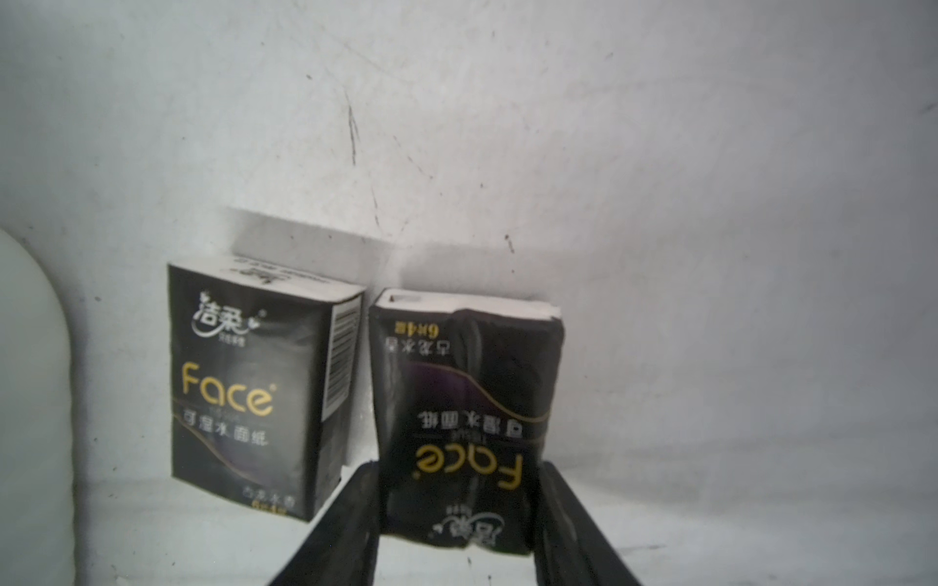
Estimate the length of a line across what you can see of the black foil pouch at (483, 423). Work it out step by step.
True span ≈ 4.2 cm
Edges: (375, 413), (547, 429)
Span in the image = √((547 − 375)² + (429 − 413)²) = 173 px
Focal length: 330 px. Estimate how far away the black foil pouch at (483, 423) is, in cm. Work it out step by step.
Depth = focal length × true span / span in the image = 330 × 4.2 / 173 = 8.0 cm
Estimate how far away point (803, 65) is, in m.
0.074
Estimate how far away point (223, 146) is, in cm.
9.4
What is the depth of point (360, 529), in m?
0.070
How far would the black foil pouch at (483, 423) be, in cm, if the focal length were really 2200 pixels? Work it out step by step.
Depth = focal length × true span / span in the image = 2200 × 4.2 / 173 = 53.4 cm
